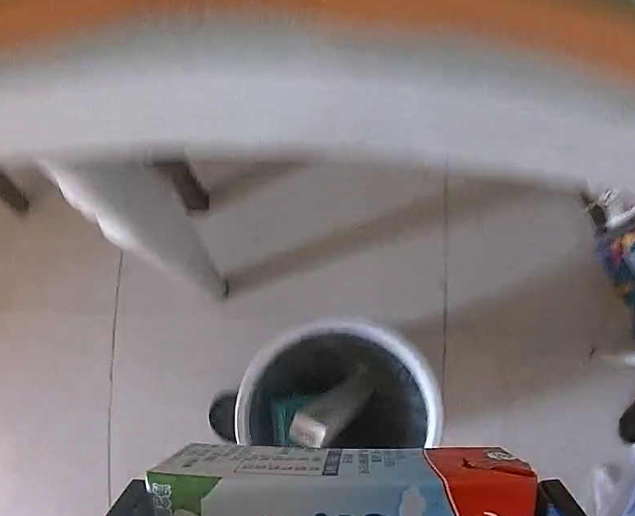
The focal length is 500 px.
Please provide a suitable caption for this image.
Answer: A colourful carton held near an open white bin on a tiled floor.
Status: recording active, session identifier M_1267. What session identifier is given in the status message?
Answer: The session identifier is M_1267.
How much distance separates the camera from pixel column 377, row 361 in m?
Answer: 0.655 m, roughly.
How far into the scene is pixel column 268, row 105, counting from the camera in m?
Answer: Maybe 0.180 m.
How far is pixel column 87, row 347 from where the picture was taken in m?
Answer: 0.821 m or so.
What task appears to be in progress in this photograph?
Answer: A carton appears to be being dropped into a round waste bin.
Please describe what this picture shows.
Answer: A printed carton in white, blue, red and green is held above a pale tiled floor near a round white bin that already contains some discarded items, with a white furniture leg to the left and a blurred pale edge across the top.
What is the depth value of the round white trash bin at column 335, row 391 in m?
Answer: 0.676 m.
